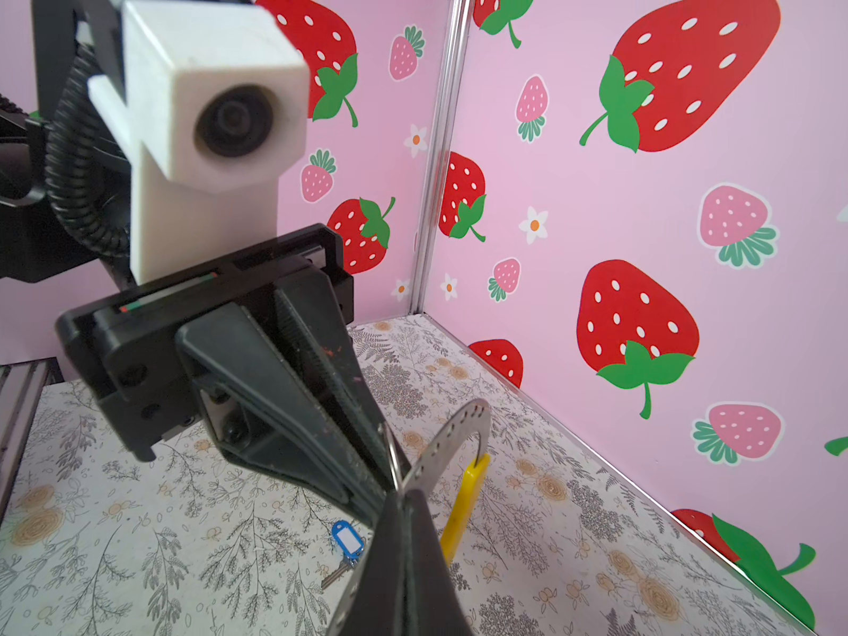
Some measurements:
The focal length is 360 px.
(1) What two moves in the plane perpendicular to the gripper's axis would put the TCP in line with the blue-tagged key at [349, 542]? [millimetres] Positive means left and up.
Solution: 61, -311
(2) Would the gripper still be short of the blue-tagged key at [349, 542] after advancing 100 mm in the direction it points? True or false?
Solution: True
